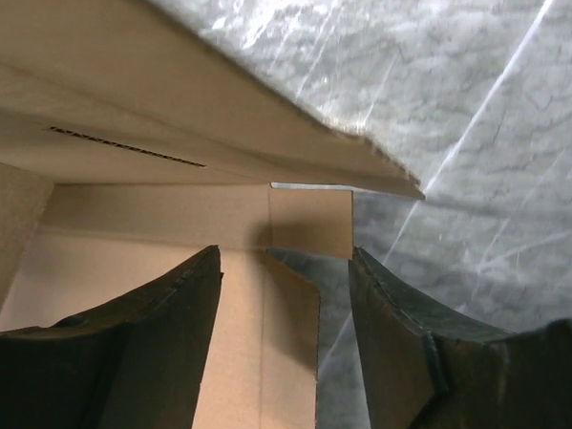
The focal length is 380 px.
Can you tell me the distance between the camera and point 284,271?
0.184m

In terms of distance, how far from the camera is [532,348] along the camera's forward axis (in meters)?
0.038

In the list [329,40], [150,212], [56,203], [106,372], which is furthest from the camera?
[56,203]

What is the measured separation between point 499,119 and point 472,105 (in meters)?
0.012

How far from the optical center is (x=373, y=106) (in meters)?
0.166

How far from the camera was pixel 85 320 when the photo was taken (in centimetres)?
7.9

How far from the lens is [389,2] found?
16.0 centimetres

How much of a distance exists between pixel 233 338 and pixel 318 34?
154mm

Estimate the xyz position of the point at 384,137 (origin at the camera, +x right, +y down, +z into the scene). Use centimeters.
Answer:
(4.4, -3.4, 16.6)

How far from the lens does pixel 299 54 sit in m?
0.177

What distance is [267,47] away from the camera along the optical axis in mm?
182

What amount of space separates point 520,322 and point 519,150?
0.071 meters

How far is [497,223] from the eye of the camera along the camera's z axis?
0.152 metres

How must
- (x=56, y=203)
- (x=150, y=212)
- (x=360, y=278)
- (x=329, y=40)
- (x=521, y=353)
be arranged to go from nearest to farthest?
(x=521, y=353) < (x=360, y=278) < (x=329, y=40) < (x=150, y=212) < (x=56, y=203)

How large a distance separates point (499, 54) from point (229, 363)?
0.616 feet

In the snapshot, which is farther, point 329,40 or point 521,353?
point 329,40

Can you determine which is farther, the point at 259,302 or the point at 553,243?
the point at 259,302

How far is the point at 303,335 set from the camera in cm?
18.1

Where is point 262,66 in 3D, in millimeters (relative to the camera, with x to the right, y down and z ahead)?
(-12, -73, 184)

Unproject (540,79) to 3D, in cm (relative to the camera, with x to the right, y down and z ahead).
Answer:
(10.0, -5.3, 14.2)

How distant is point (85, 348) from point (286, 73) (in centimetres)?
15.4

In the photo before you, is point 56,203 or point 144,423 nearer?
point 144,423

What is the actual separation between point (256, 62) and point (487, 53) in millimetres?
104
